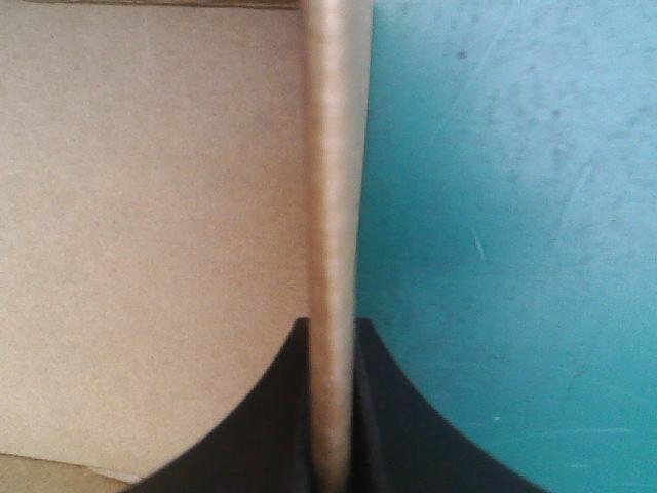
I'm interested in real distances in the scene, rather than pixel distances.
Input: dist the spot at (x=466, y=338) to the spot at (x=549, y=201)?
Output: ~5.1 centimeters
Input: dist the spot at (x=219, y=173) to the spot at (x=481, y=73)?
Output: ~8.5 centimeters
Input: dist the spot at (x=278, y=35) to the spot at (x=466, y=95)?
Output: ~5.7 centimeters
Input: what depth is the spot at (x=98, y=77) at
Output: ~16.0 centimeters
Input: Please report the distance between the lens and the spot at (x=549, y=201).
Output: ~14.9 centimeters
Input: Can you tell how far the spot at (x=466, y=95) is from the camera?
Output: ~14.5 centimeters
Input: Is the spot at (x=466, y=338) less than 8 centimeters away from where the picture was taken? Yes or no?
Output: No
